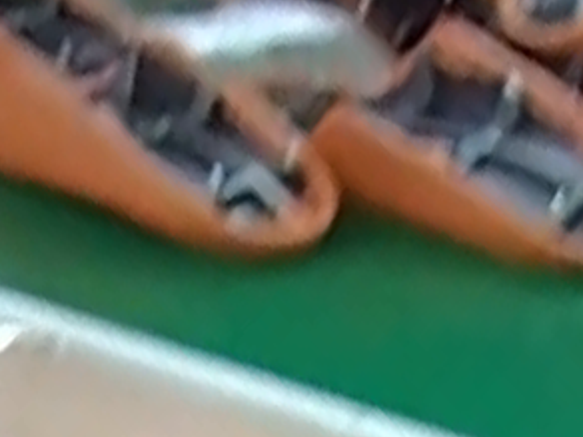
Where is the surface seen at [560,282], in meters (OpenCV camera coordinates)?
(0.247, 0.059, 1.324)

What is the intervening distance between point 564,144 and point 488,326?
18.0 cm

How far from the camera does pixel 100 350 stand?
103.3cm

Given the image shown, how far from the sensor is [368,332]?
1311 mm

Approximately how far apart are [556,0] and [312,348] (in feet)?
1.407

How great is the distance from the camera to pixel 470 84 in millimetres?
1385

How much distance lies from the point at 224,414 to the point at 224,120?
518 millimetres

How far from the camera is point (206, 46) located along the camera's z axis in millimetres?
1810

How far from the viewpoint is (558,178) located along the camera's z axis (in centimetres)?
127.9

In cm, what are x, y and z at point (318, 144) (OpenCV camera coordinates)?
(2.4, -6.5, 127.4)

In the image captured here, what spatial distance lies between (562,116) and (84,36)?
1.950 ft

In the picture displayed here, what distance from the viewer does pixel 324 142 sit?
1275 millimetres

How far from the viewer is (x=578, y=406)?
4.373ft

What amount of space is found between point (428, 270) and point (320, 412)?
1.270 ft

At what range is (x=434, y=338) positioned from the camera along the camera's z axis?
4.332 feet

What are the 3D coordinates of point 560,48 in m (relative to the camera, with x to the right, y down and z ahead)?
(0.268, -0.169, 1.440)

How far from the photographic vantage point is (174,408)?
94.1 centimetres

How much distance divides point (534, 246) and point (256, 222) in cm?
25.4
